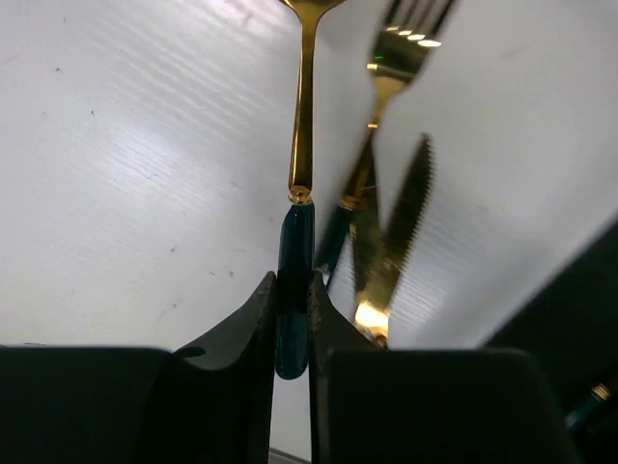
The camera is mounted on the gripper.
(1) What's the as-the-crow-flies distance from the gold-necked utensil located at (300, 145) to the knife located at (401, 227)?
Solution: 79 mm
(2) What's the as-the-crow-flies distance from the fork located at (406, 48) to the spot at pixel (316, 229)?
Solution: 89 mm
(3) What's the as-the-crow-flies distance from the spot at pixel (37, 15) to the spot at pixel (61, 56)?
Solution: 15 mm
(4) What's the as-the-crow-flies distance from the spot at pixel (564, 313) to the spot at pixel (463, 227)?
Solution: 80 mm
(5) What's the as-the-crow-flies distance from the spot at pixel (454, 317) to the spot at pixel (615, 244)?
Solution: 86 mm
